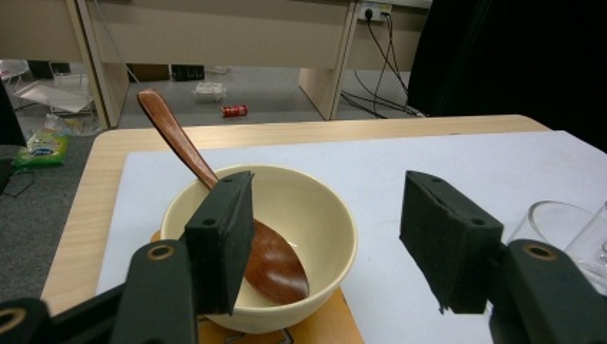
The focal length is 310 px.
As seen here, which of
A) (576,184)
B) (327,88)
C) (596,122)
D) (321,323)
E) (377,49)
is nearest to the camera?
(321,323)

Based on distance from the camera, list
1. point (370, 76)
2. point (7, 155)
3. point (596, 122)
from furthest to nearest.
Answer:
point (370, 76)
point (7, 155)
point (596, 122)

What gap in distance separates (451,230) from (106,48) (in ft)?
5.360

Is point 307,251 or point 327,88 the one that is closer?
point 307,251

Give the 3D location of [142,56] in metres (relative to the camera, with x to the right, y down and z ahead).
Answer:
(-0.727, -0.526, 1.399)

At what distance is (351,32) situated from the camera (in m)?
1.603

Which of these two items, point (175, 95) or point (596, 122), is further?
point (175, 95)

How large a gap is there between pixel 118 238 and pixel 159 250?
226mm

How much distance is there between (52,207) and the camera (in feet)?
3.574

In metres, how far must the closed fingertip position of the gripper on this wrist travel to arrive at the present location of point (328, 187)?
0.120

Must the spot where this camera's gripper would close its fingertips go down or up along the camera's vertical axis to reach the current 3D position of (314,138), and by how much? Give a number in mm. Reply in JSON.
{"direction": "up", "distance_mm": 58}

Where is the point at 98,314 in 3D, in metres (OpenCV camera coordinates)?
(-0.041, 0.028, 0.061)

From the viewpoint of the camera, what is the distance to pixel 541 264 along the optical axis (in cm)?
6.0

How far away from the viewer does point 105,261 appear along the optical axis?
236mm

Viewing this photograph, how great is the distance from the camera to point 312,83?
2078 millimetres

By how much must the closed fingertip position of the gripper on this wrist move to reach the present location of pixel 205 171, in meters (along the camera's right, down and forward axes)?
(-0.078, -0.008, 0.104)

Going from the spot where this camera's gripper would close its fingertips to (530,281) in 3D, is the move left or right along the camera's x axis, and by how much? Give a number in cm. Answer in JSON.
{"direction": "right", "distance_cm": 3.2}

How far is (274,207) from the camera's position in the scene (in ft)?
0.838

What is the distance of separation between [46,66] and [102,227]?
1999mm

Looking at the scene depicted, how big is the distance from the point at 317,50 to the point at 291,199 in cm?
154.3

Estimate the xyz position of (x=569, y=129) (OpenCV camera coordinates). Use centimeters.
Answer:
(100.5, -16.2, 116.0)

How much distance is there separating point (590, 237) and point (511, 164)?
229 mm

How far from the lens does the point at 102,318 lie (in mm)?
62

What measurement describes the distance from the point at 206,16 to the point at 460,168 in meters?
1.337

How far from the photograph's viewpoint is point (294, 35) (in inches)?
60.91

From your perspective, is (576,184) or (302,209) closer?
(302,209)

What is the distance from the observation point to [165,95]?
75.27 inches
